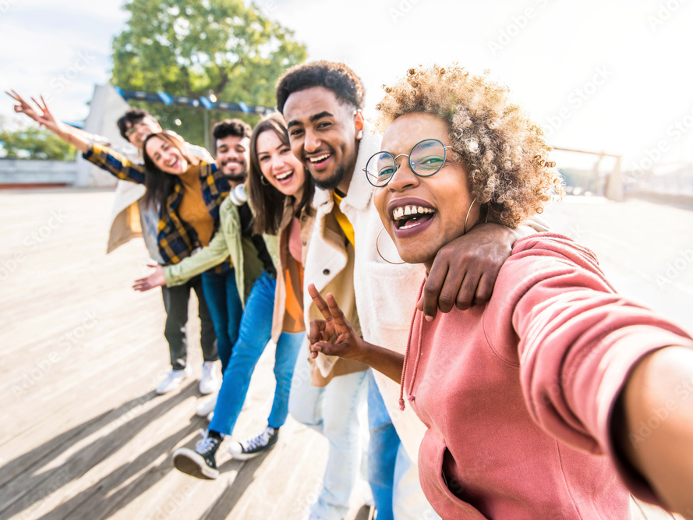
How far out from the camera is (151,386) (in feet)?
10.0

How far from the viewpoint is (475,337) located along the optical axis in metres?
0.79

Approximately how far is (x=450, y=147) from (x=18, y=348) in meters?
4.10

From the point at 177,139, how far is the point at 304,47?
21212mm

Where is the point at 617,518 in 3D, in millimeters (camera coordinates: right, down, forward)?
(609, 579, 850)

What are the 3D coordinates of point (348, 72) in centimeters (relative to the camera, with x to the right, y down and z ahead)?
(1, -95, 194)

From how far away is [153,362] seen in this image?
133 inches

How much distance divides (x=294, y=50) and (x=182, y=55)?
18.6 ft

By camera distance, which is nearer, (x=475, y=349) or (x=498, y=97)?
(x=475, y=349)

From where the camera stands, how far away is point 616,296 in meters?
0.54

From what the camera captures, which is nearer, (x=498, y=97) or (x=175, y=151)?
(x=498, y=97)

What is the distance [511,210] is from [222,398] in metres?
1.94

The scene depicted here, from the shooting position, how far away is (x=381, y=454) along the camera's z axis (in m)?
1.80

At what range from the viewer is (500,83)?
105 centimetres

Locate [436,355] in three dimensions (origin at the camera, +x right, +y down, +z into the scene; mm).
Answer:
(219, 232, 923)

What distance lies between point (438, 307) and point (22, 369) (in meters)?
3.66

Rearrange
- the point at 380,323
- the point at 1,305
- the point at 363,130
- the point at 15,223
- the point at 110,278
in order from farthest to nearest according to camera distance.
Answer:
the point at 15,223
the point at 110,278
the point at 1,305
the point at 363,130
the point at 380,323

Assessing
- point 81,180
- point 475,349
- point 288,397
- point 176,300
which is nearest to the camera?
point 475,349

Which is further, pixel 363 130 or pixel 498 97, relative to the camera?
pixel 363 130

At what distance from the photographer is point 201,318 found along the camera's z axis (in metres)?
3.07

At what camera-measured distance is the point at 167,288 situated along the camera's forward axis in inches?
119

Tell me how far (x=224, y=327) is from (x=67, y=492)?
1245mm

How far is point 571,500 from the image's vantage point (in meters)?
0.77
